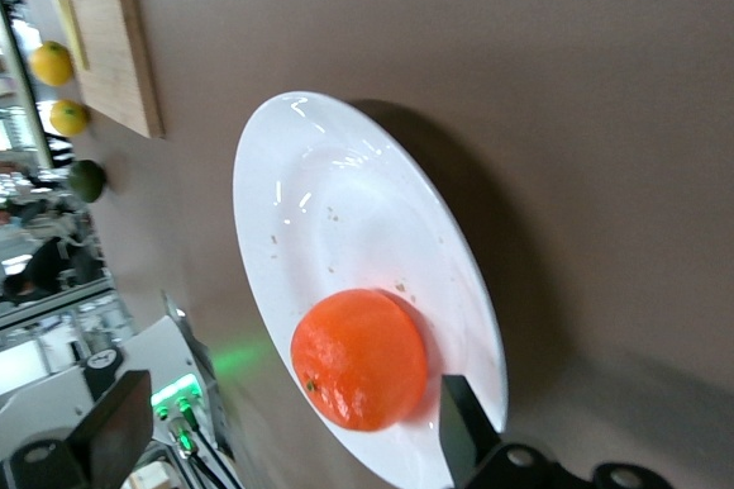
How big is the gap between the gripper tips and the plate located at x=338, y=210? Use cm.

Approximately 12.6 centimetres.

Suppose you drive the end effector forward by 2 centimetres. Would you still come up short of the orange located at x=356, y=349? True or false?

true

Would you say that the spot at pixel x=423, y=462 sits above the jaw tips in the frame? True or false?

False.

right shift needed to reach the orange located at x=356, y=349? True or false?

true

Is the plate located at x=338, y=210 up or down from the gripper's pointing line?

Up.

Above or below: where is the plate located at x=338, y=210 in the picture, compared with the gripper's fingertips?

Above.

